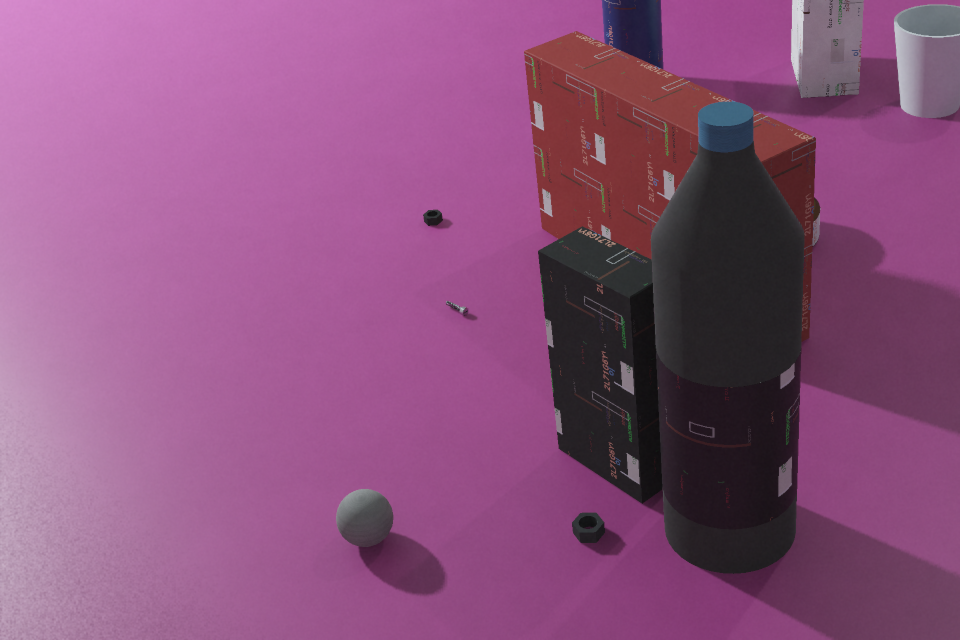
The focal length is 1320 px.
The bottle located at (728, 352) has a depth from the camera of 76.5 cm.
Point (174, 119) is farther from the camera than the box located at (603, 358) by 66.5 cm.
In camera coordinates, the nut located at (433, 217) has a depth of 127.6 cm.
Point (753, 531) and point (554, 180) differ in depth, and the closer of them is point (753, 531).
Point (187, 255) is at a depth of 128.7 cm.
Along the camera's viewing axis, point (669, 424) is 82.7 cm out.
From the viewpoint of this photo, point (203, 416) is 107.2 cm away.
In this image, the depth of point (656, 234) is roughly 77.0 cm.
